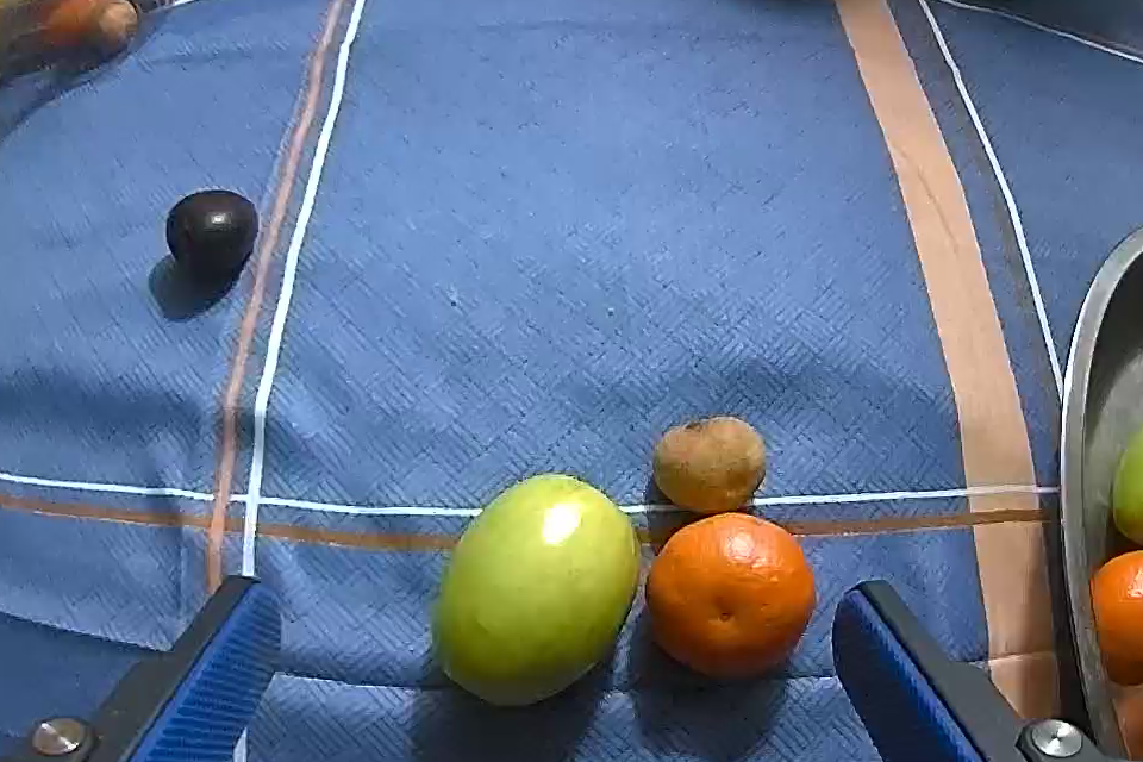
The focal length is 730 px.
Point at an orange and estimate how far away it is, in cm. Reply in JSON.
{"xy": [729, 594], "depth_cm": 14.1}
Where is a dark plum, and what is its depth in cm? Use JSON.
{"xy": [211, 235], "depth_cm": 19.6}
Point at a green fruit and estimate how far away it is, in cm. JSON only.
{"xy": [538, 588], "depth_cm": 13.7}
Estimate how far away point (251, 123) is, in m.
0.236
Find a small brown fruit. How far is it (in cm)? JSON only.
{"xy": [711, 463], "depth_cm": 16.2}
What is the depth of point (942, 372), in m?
0.188
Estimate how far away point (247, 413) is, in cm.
18.8
